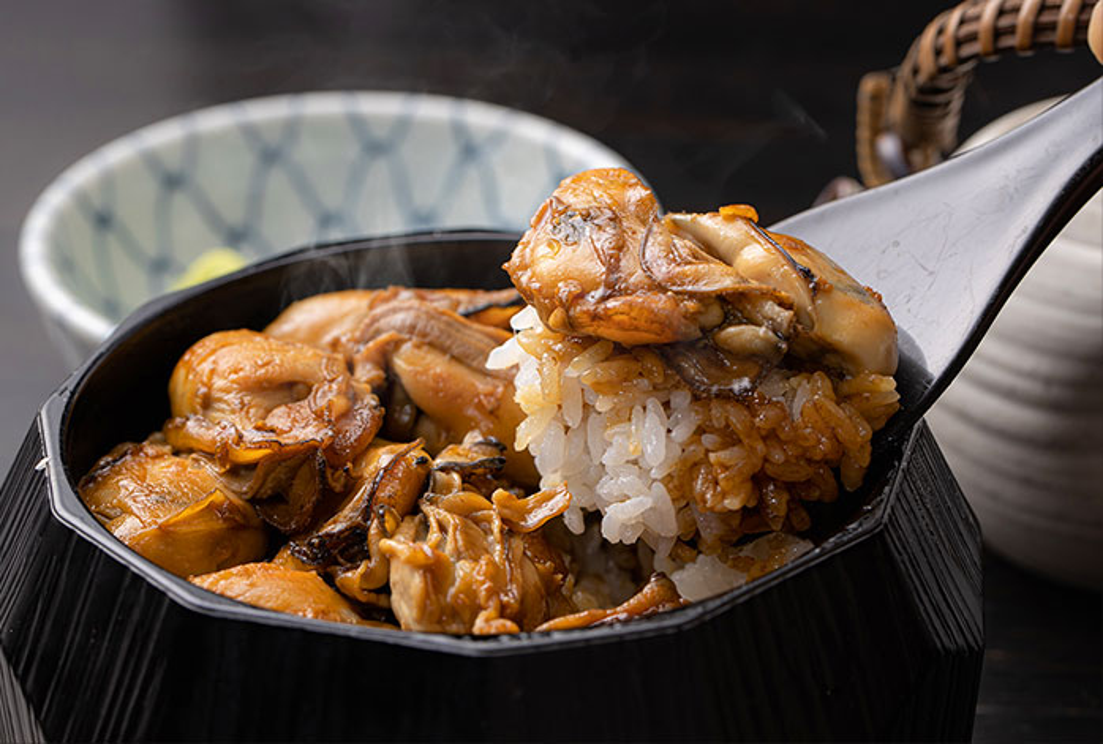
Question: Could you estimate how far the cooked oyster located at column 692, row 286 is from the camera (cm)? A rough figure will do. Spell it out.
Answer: twenty-two centimetres

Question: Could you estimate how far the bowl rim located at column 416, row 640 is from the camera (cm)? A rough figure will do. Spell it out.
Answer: twenty centimetres

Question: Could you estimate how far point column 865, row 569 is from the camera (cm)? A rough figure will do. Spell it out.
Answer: twenty-one centimetres

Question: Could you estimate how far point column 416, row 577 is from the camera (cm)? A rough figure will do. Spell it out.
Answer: twenty-two centimetres

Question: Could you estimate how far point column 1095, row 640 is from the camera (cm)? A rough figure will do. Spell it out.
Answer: thirty-one centimetres

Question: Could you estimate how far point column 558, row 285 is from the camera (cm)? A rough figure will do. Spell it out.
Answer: twenty-two centimetres

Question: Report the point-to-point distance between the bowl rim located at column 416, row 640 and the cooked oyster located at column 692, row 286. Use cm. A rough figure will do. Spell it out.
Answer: six centimetres

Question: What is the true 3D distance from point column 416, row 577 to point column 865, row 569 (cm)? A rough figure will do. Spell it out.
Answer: five centimetres

